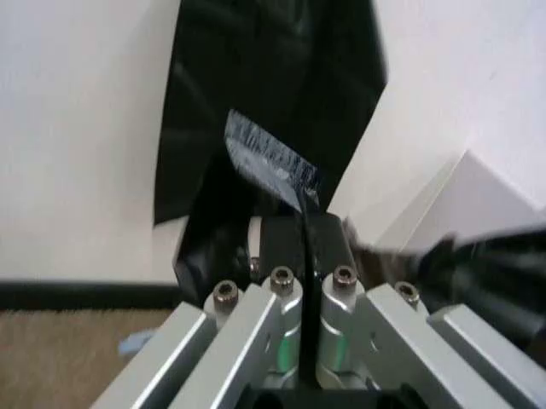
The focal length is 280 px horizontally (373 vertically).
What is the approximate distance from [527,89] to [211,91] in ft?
2.340

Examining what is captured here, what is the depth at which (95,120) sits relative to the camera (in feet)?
1.177

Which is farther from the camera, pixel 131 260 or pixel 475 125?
pixel 475 125

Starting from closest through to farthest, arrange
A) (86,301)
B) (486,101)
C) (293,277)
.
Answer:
(293,277), (86,301), (486,101)

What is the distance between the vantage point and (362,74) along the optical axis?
1.326 ft

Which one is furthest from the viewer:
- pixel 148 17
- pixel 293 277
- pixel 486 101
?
pixel 486 101

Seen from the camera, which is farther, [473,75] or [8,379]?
[473,75]

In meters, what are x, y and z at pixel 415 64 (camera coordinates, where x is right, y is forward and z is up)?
(0.253, 0.491, 0.194)

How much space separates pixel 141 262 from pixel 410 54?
1.811ft

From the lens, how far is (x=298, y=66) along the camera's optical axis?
37.5cm

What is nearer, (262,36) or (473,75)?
(262,36)

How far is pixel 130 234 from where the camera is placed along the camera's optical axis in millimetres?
460

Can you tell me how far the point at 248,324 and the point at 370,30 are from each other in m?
0.396

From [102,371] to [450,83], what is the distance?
73.8cm

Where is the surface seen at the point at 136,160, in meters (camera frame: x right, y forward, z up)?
(-0.203, 0.403, 0.053)

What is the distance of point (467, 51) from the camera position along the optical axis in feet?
1.692

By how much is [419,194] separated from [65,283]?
755 millimetres

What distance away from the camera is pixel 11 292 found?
430 mm

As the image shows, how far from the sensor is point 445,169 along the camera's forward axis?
66.4cm

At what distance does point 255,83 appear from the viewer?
0.364 metres

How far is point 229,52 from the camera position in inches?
12.97

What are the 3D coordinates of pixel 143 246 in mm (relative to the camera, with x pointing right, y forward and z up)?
(-229, 481, -50)

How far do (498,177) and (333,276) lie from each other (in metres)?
0.677
